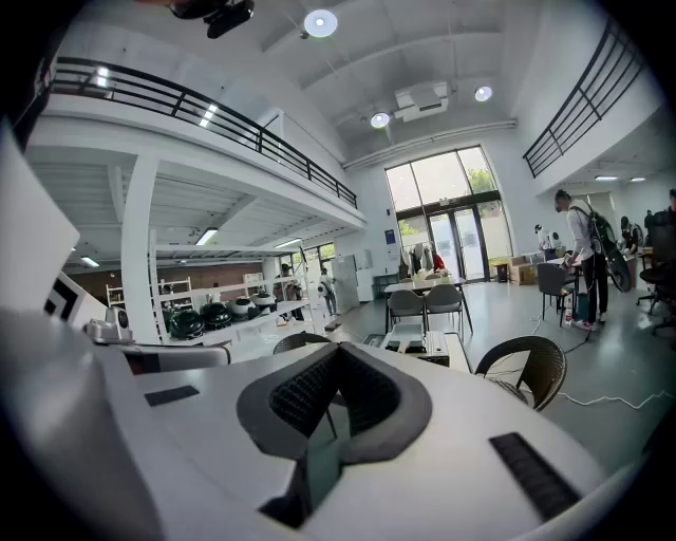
[request] Give me the depth of the point at (470, 176). [meters] A rough figure will do.
[reply] 3.7
[request] Taking depth into account, what's the distance between the point at (470, 176) and the point at (337, 129)? [meters] A rough figure will do.
[reply] 4.5
[request] Tell me the depth offset from the point at (280, 189) to the point at (433, 187). [meters] A rough figure will do.
[reply] 2.1
[request] Farther one, the point at (337, 129) or the point at (252, 170)?
[reply] point at (337, 129)
[request] Tell me how far into the scene the point at (299, 164) sits, measured from the camera. [meters] A rough figure will do.
[reply] 3.2
